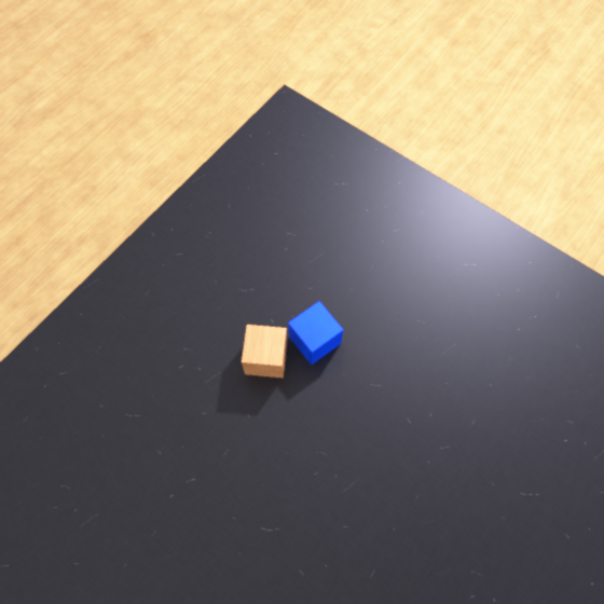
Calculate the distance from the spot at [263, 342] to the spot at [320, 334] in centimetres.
7.6 centimeters
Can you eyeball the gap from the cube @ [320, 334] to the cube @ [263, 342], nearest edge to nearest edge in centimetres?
0.7 centimeters
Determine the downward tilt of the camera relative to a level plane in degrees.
66°
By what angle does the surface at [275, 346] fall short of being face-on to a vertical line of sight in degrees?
0°
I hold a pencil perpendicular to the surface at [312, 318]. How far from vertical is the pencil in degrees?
0°
